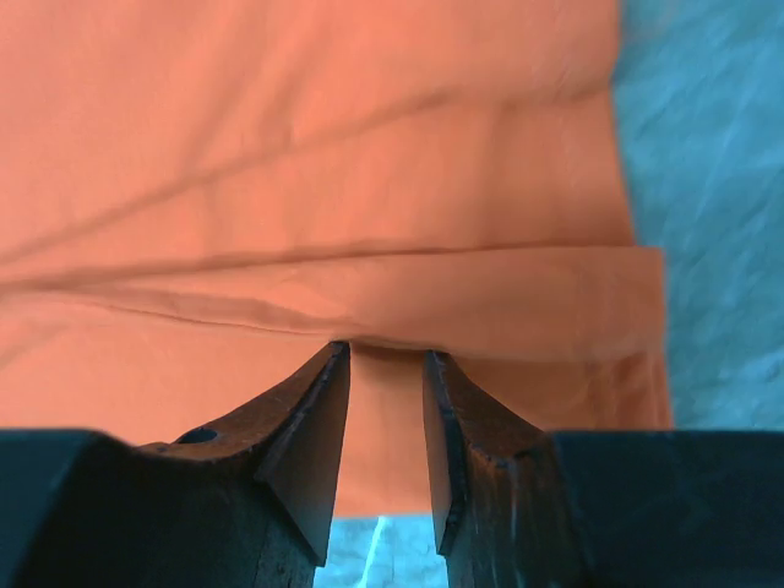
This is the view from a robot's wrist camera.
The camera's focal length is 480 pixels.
the orange cloth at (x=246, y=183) lateral offset from jaws (centimetres; positive means right) = -4.3
TCP to the orange cloth along tool axis (centimetres) = 3.8
